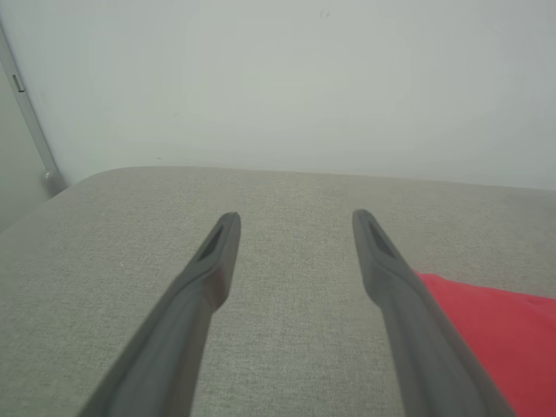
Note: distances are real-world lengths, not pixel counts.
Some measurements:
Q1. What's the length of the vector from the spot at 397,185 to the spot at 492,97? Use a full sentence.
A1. The actual distance between the spot at 397,185 and the spot at 492,97 is close to 34.1cm.

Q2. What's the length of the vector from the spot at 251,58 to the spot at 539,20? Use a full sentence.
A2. The actual distance between the spot at 251,58 and the spot at 539,20 is close to 57.2cm.

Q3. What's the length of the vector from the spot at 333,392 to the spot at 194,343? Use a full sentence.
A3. The actual distance between the spot at 333,392 and the spot at 194,343 is close to 16.7cm.

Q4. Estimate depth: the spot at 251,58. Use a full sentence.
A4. Measured from the camera, the spot at 251,58 is 57.5cm away.

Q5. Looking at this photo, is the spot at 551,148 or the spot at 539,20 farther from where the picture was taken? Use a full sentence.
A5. Comparing how far the spot at 551,148 and the spot at 539,20 are from the camera, the farther is the spot at 551,148.

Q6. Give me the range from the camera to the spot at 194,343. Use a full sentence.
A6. The camera sees the spot at 194,343 at a depth of 7.0cm.

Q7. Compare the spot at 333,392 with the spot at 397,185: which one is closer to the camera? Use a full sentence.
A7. Of the spot at 333,392 and the spot at 397,185, the lower depth value goes to the spot at 333,392.

